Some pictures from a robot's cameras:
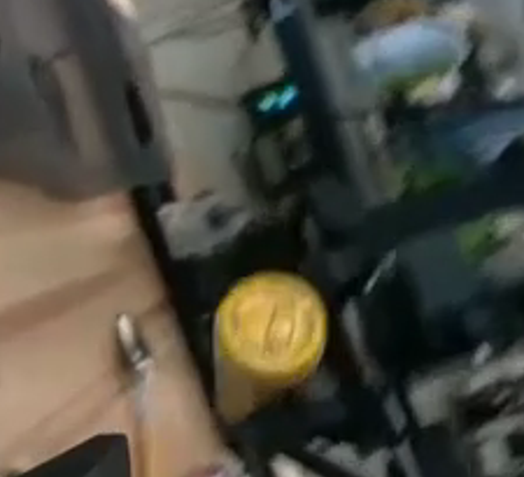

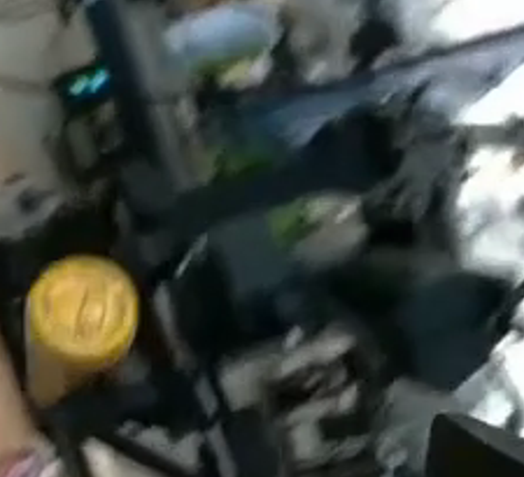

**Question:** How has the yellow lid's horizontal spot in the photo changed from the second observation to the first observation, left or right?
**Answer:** Right

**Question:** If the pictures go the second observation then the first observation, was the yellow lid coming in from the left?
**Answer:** Yes

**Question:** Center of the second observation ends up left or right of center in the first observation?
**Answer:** Right

